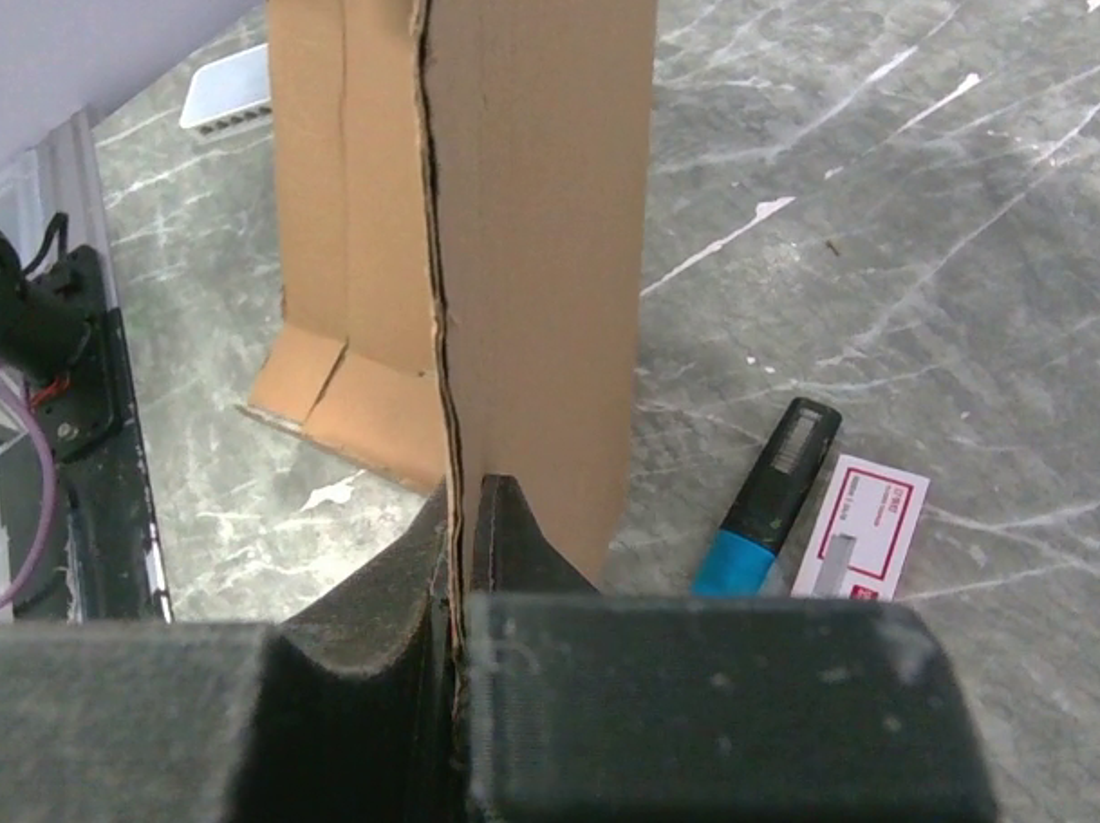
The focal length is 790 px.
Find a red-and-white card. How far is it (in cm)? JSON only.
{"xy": [875, 495], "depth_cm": 33.1}
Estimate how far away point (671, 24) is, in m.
0.51
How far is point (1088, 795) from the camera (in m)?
0.28
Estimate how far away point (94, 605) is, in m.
0.49
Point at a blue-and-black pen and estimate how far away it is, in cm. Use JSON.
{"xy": [773, 491], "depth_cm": 34.7}
